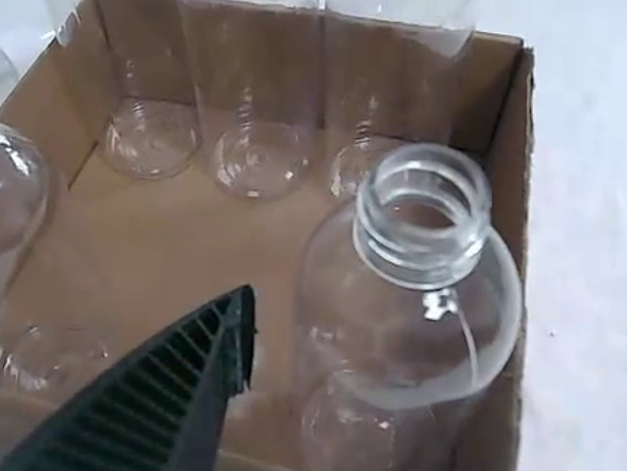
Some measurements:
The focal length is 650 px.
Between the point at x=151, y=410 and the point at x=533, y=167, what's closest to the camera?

point at x=151, y=410

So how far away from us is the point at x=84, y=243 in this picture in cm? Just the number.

22.1

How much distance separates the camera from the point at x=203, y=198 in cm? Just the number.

23.3

